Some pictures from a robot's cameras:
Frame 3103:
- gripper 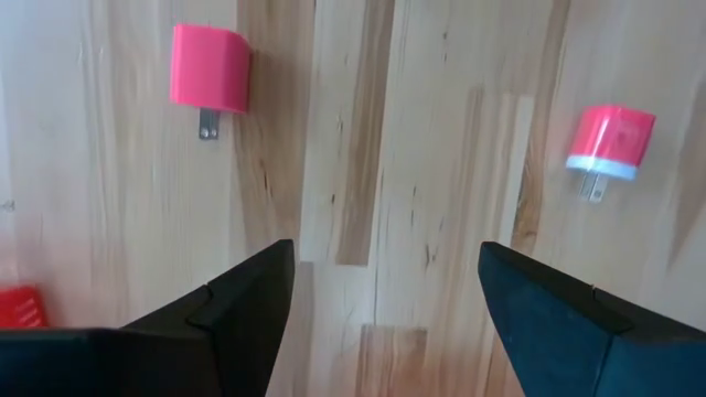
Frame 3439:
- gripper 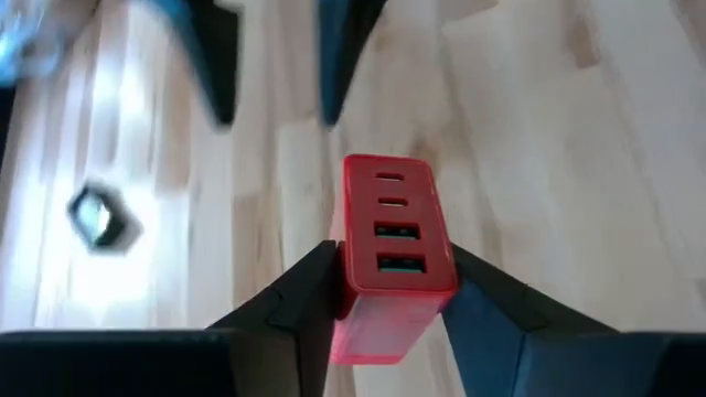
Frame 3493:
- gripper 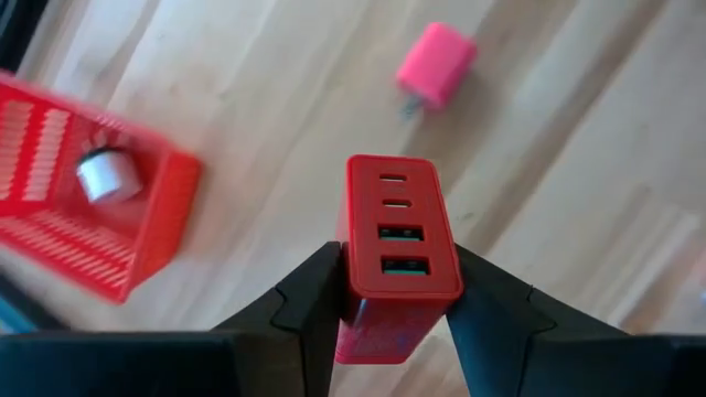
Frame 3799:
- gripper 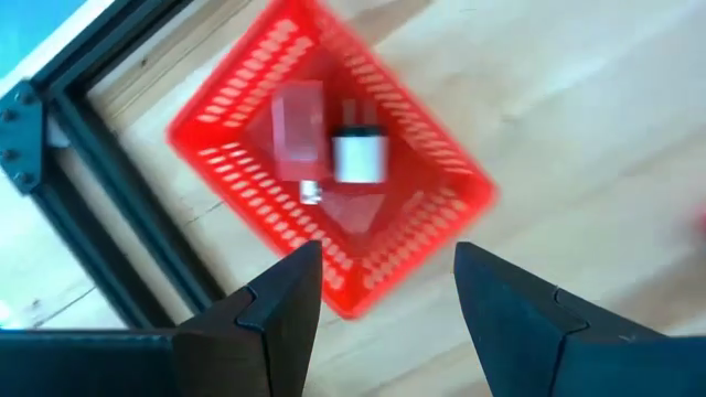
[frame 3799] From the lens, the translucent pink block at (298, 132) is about 20 centimeters away.
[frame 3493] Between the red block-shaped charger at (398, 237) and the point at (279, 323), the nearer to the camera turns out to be the point at (279, 323).
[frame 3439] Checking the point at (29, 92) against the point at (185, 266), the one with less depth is the point at (185, 266).
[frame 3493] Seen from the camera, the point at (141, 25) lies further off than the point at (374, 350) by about 17 centimeters.
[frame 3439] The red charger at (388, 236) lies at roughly 9 centimeters from the camera.
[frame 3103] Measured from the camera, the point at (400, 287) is 23 centimeters away.
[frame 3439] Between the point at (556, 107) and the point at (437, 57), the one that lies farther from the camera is the point at (437, 57).
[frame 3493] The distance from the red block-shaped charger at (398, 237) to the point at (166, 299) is 26 centimeters.
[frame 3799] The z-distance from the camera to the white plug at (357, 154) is 21 centimeters.
